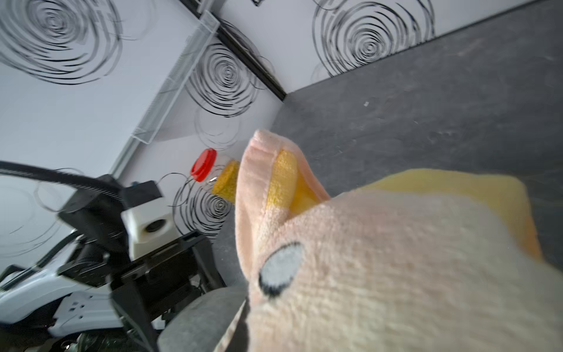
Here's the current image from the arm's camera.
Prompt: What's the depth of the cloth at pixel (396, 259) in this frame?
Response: about 1.9 inches

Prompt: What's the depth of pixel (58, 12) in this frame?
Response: about 21.0 inches

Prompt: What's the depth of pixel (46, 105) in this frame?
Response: about 21.1 inches

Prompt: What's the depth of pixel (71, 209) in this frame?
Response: about 9.2 inches

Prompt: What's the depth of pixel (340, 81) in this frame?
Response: about 24.2 inches

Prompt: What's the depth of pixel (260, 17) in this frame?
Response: about 26.0 inches

